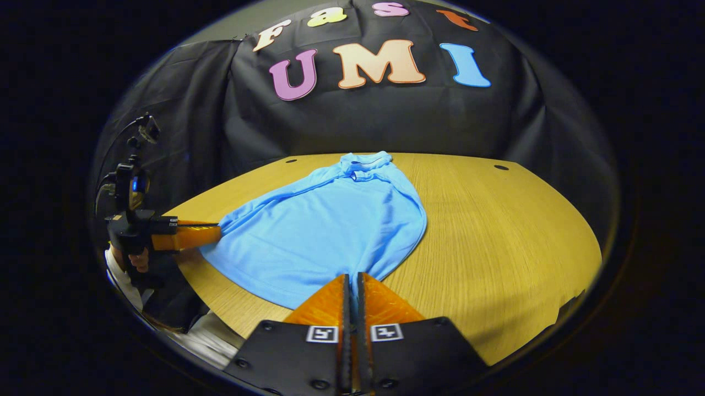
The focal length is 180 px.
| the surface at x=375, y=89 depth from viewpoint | 58 centimeters |
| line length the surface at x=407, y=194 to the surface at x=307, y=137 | 69 centimeters |
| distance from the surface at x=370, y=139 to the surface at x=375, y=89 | 26 centimeters |
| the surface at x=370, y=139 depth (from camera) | 72 centimeters |
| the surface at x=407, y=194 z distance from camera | 30 centimeters |
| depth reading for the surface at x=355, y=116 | 67 centimeters |
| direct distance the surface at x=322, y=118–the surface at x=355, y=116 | 16 centimeters |
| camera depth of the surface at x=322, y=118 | 71 centimeters |
